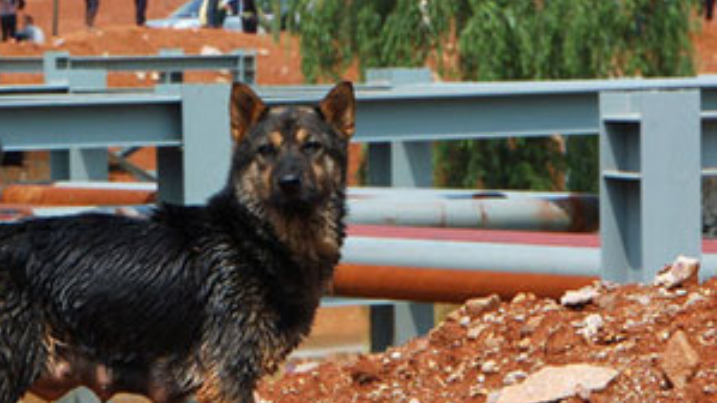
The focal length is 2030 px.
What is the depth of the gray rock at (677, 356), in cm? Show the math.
Opposite edges: (692, 343), (665, 378)
True span ≈ 15.7 cm
Span in the image = sqrt((692 - 665)^2 + (378 - 343)^2) = 44 px
Distance from the camera = focal length * true span / span in the image = 2030 * 15.7 / 44 = 724.3 cm
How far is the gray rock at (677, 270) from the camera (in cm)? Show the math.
Opposite edges: (653, 282), (700, 265)
True span ≈ 20.1 cm
Span in the image = sqrt((700 - 653)^2 + (282 - 265)^2) = 50 px
Distance from the camera = focal length * true span / span in the image = 2030 * 20.1 / 50 = 816.1 cm
